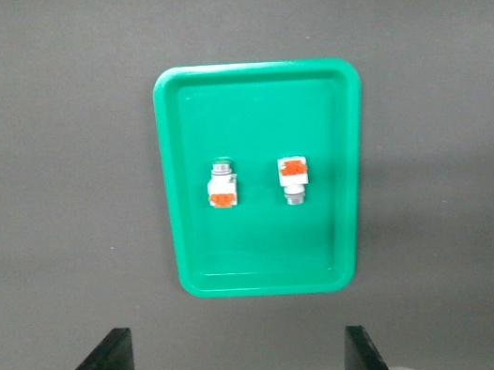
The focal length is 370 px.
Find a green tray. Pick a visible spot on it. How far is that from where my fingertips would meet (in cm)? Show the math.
Where the fingertips would meet: pixel (240, 351), depth ≈ 16.4 cm
Green tray: pixel (254, 115), depth ≈ 49.6 cm
Ahead = object depth - fingertip depth = 49.6 - 16.4 = 33.2 cm
Right of the fingertips ≈ -0.1 cm
Down from the fingertips ≈ -19.6 cm
Distance = √(ahead² + right² + down²) = √(33.2² + (-0.1)² + (-19.6)²) = 38.6 cm
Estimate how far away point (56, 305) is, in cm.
59.8
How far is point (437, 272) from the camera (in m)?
0.577
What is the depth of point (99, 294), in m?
0.590
